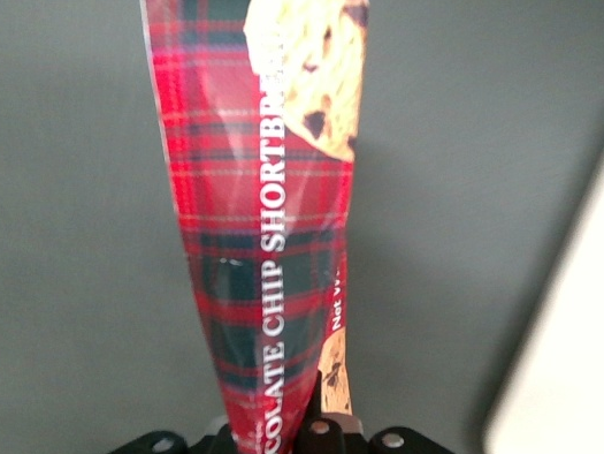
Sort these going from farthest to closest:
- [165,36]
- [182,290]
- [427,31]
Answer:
[182,290] → [427,31] → [165,36]

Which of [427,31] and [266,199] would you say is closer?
[266,199]

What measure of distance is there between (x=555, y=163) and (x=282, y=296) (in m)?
0.227

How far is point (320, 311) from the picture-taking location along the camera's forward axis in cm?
9.2

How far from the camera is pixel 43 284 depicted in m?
0.253

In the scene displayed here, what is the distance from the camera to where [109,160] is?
0.242m

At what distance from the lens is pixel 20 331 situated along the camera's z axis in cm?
25.7

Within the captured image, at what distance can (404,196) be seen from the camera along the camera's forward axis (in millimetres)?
250

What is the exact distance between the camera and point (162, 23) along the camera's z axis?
7.6cm

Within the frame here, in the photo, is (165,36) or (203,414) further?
(203,414)

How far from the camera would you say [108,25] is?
0.759 ft

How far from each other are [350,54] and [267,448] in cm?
8.1

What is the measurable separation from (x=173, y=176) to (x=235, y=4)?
0.105 feet

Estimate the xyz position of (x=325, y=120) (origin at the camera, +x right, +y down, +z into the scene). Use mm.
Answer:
(4, -19, 80)

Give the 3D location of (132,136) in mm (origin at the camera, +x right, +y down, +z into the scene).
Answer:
(-89, -47, 240)

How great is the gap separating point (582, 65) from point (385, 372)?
0.679 ft

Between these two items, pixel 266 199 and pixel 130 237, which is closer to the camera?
pixel 266 199

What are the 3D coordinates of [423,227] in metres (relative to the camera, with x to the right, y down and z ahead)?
(0.070, 0.000, 0.254)

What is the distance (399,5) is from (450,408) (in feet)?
0.776

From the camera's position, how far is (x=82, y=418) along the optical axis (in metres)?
0.267

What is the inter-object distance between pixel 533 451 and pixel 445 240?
156mm

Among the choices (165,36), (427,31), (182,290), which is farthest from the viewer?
(182,290)

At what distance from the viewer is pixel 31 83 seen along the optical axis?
0.235 m
